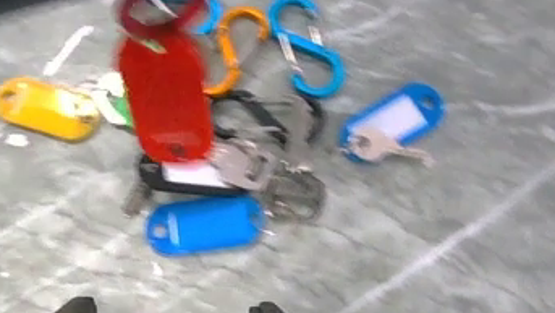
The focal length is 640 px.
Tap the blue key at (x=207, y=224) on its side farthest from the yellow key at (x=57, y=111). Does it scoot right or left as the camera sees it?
Left
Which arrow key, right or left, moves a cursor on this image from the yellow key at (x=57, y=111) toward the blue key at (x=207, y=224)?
Right
